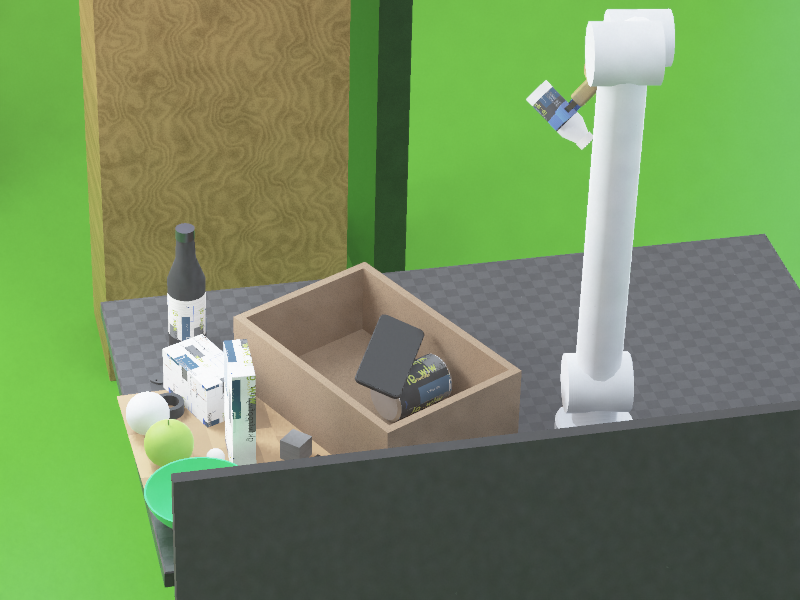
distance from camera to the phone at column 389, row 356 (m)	4.14
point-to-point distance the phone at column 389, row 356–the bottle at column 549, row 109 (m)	0.52
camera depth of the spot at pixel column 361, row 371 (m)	4.10
